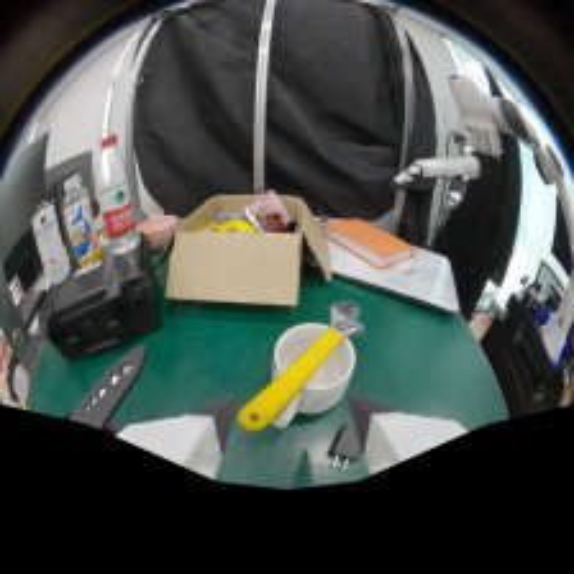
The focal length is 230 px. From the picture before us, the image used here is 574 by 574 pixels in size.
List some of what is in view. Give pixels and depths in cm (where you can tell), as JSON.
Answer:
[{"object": "orange book", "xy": [370, 242], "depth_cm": 54.4}, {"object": "green table", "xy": [206, 352], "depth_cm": 32.4}, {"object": "wrench", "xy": [298, 370], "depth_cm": 19.9}, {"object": "white mug", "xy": [319, 370]}, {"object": "open cardboard box", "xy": [244, 260], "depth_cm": 37.0}, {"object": "black case", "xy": [101, 308], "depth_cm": 25.0}]

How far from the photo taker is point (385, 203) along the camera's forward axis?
2.240 feet

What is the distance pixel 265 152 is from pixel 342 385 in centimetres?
65.6

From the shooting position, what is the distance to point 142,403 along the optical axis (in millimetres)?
236

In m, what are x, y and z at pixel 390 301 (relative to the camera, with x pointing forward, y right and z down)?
(0.437, 0.218, 0.026)

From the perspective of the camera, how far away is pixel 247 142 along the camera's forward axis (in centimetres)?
58.5

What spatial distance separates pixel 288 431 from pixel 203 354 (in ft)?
0.566

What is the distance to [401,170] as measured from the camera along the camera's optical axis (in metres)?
0.631

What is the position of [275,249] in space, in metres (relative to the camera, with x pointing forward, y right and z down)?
(0.373, -0.020, -0.065)

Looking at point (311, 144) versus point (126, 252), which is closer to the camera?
point (126, 252)

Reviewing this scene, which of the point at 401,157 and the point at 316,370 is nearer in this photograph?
the point at 316,370

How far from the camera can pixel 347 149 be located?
64.1 centimetres

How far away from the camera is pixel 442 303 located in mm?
394

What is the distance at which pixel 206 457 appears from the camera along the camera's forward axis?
0.074 meters

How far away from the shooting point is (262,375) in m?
0.298

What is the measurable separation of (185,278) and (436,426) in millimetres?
395

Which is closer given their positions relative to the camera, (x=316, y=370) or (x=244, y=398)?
(x=316, y=370)

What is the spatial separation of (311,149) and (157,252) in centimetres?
54.6
